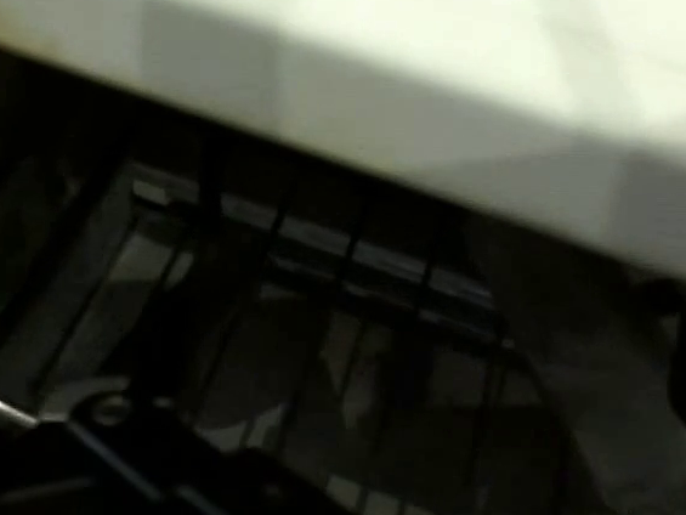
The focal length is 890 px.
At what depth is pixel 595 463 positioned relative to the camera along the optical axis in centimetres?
19.7

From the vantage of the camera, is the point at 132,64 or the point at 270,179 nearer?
the point at 132,64

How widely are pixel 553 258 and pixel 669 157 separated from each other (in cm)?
12.6

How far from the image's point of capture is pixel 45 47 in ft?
0.292

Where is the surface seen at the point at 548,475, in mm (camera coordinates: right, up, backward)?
(57, -61, -257)

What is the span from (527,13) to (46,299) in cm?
16.0

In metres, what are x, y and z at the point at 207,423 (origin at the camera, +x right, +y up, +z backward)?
(-0.038, -0.046, -0.247)

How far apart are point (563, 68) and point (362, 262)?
183mm

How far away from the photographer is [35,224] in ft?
0.633

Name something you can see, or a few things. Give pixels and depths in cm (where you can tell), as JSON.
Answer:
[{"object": "white toaster oven", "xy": [332, 18], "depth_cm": 8.0}, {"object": "wire rack", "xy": [380, 371]}]

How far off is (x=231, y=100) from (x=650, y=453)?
5.08 inches

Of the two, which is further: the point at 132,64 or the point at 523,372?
the point at 523,372

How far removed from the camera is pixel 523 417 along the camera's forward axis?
0.266 metres

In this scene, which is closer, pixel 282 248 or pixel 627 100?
pixel 627 100

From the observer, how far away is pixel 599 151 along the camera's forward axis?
0.265 ft

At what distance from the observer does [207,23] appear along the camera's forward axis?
0.268ft

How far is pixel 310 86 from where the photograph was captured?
0.274 ft

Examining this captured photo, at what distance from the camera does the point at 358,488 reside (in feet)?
0.803
